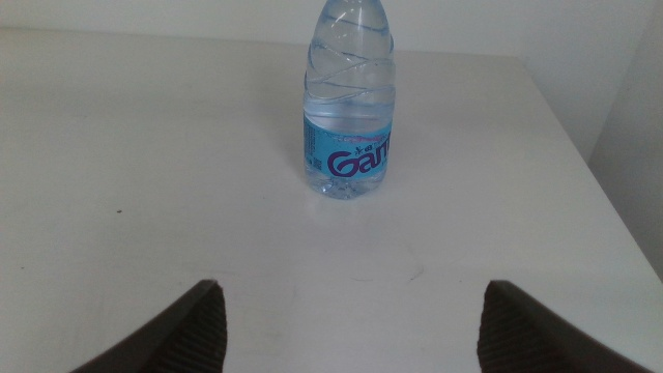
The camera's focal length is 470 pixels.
gripper line to the bottle located at [350, 68], vertical (wrist cam) - up: 0.038m
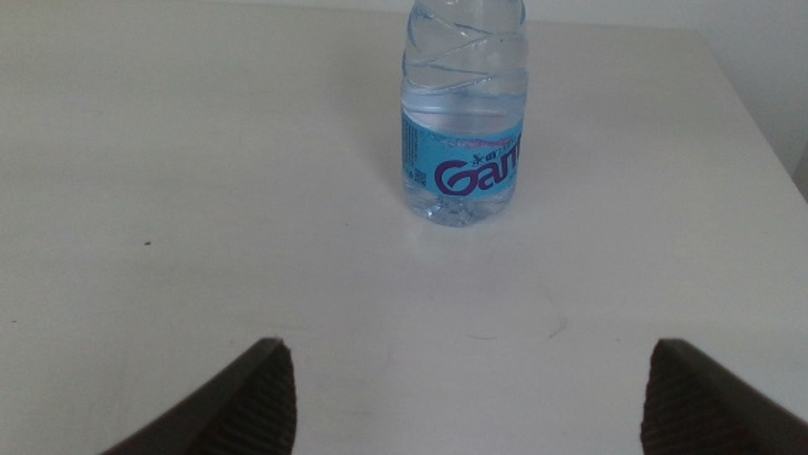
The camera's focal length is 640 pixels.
gripper line to the bottle located at [466, 46], vertical (wrist cam) - up: 0.038m
